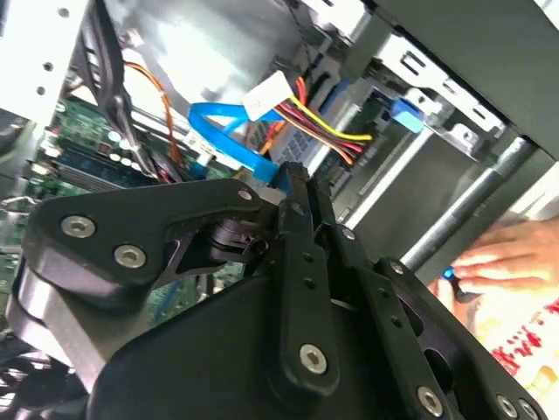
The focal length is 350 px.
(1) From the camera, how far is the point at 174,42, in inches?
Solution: 10.7 in
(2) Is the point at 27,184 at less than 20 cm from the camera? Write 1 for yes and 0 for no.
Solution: 0
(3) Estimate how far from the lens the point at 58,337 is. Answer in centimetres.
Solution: 6.8 cm
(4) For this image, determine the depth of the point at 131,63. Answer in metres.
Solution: 0.255 m
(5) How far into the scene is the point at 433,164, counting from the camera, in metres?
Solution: 0.234 m
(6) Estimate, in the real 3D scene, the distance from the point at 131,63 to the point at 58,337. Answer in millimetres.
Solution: 238 mm
